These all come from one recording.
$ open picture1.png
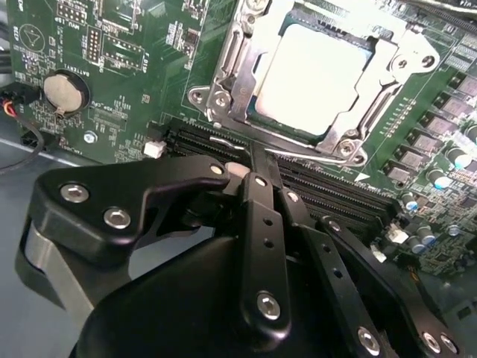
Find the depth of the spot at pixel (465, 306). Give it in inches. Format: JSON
{"answer_in": 6.8}
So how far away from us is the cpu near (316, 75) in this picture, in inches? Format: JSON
{"answer_in": 5.3}
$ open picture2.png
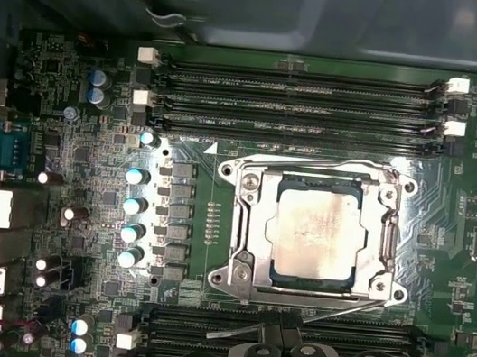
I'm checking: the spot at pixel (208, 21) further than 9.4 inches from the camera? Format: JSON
{"answer": false}
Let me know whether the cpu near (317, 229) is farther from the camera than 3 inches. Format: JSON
{"answer": true}
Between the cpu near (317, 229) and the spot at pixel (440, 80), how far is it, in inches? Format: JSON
{"answer_in": 3.7}
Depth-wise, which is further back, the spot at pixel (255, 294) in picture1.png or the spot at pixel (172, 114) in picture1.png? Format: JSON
{"answer": "spot at pixel (172, 114) in picture1.png"}
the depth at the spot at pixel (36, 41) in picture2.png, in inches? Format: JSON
{"answer_in": 7.6}
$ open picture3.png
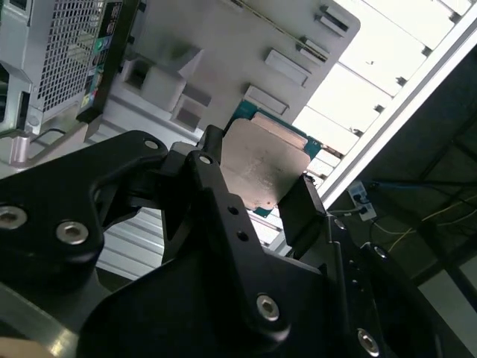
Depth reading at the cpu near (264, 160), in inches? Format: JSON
{"answer_in": 5.6}
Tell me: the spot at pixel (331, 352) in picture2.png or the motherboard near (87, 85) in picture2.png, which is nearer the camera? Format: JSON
{"answer": "spot at pixel (331, 352) in picture2.png"}
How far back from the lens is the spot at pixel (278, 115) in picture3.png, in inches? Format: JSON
{"answer_in": 14.7}
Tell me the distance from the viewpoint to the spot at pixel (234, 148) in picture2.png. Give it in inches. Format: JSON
{"answer_in": 7.3}
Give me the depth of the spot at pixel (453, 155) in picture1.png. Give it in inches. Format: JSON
{"answer_in": 6.1}
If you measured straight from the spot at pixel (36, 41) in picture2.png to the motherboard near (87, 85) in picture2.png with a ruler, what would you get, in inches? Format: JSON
{"answer_in": 1.4}
